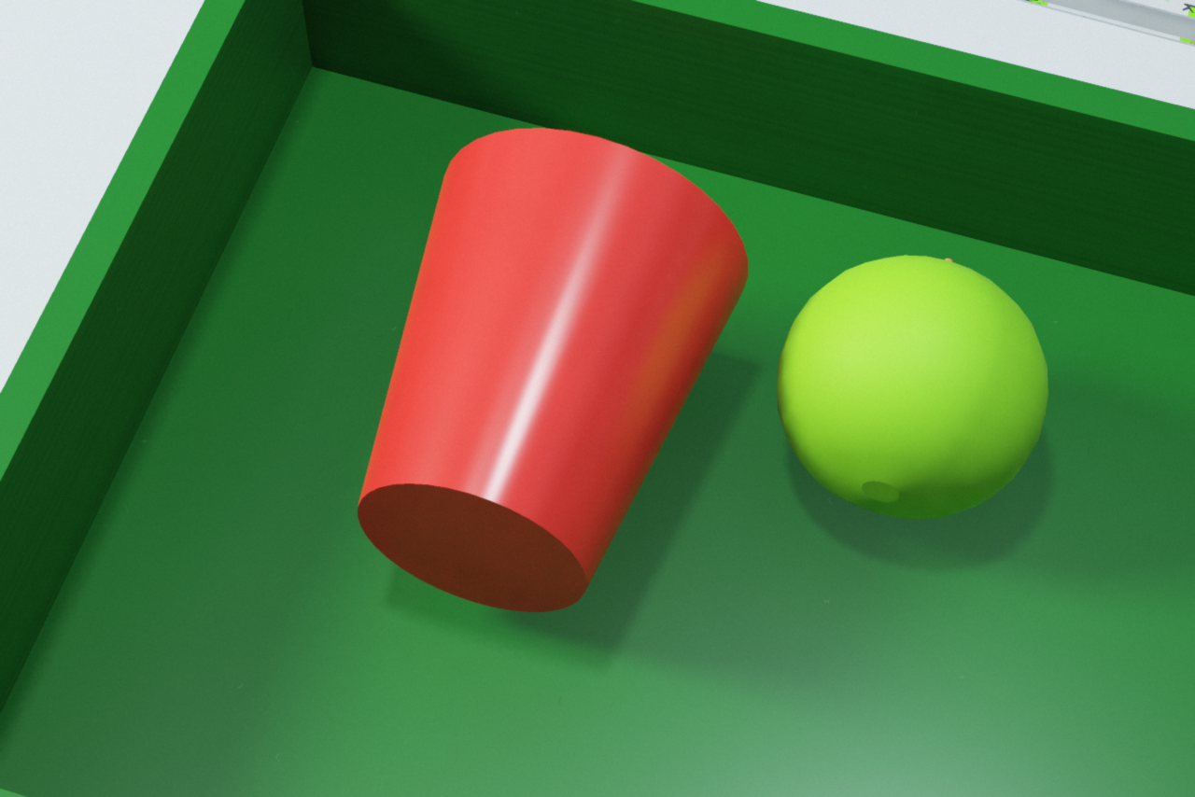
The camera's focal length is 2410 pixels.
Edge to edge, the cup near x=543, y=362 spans 7.8 cm.
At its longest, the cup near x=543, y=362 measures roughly 13.0 cm.
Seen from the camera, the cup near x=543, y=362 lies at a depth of 62.4 cm.
